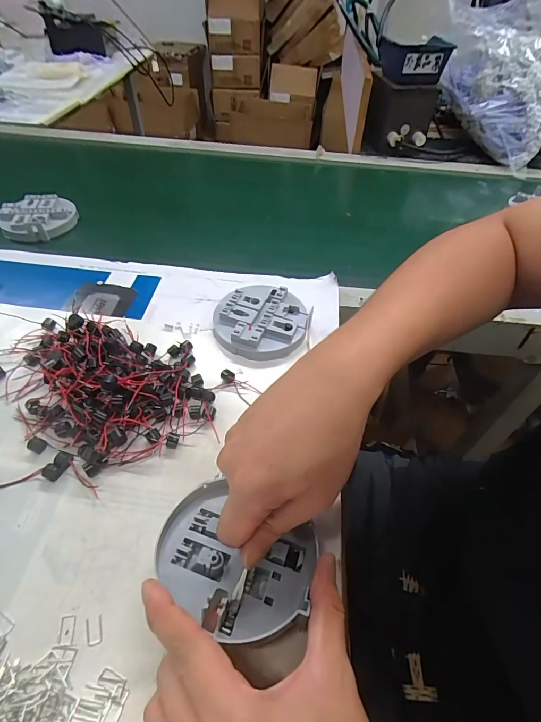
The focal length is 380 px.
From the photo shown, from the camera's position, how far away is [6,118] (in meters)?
0.817

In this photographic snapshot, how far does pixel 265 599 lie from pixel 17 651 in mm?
155

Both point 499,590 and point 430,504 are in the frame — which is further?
point 430,504

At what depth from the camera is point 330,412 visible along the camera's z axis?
8.51 inches

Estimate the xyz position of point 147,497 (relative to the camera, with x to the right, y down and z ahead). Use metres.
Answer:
(-0.097, 0.108, 0.299)

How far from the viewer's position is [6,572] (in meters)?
0.259

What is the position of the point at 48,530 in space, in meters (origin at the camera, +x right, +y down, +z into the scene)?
(-0.163, 0.125, 0.278)

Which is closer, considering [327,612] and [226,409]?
[327,612]

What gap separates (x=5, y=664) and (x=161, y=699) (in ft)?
0.355

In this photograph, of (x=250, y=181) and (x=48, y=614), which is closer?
(x=48, y=614)

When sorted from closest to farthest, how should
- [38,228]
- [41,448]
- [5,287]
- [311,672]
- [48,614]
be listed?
[311,672], [48,614], [41,448], [5,287], [38,228]

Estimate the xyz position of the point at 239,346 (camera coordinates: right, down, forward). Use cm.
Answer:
(-3.1, -1.5, 38.9)

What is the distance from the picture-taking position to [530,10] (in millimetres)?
814

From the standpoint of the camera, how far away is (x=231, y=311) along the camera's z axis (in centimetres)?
41.0

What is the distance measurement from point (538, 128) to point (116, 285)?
82.4cm

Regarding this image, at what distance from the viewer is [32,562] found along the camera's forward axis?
0.264 metres

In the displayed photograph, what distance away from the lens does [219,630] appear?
0.720 ft

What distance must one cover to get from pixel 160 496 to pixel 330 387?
0.172 metres

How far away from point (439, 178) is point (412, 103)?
0.154 m

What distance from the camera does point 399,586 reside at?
14.35 inches

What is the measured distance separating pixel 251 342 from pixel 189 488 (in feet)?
0.497

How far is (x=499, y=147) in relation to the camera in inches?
29.54

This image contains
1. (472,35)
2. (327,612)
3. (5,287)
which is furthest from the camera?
(472,35)
